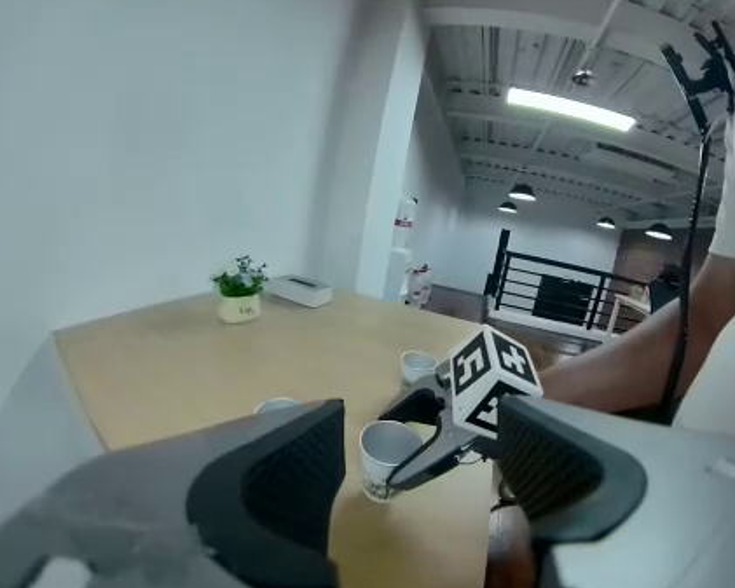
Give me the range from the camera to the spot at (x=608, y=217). About 3499 mm
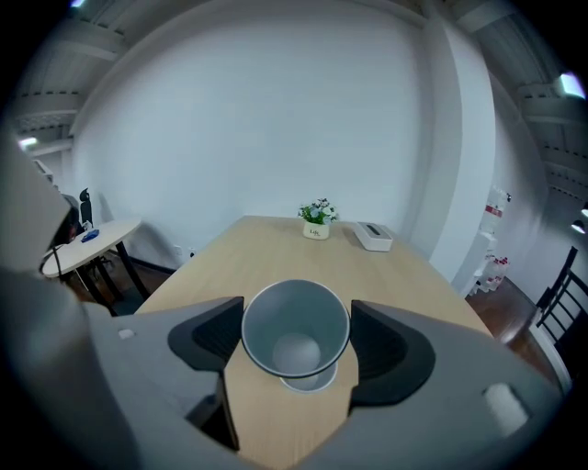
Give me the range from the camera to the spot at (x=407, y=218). About 852 mm
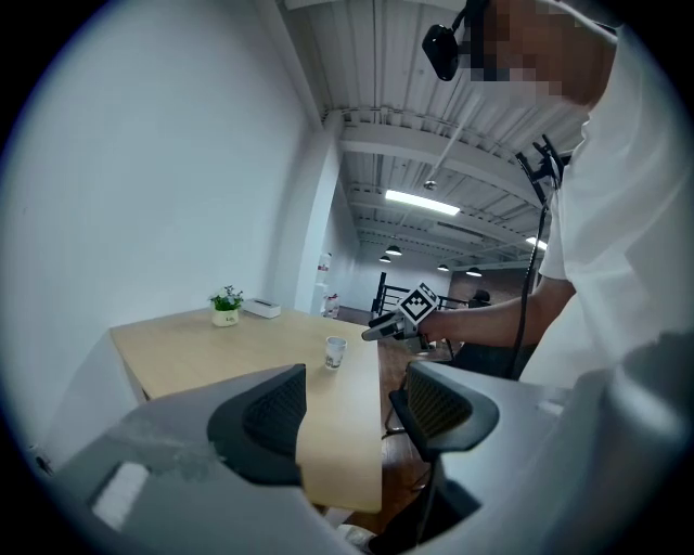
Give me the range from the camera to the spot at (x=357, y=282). About 5028 mm
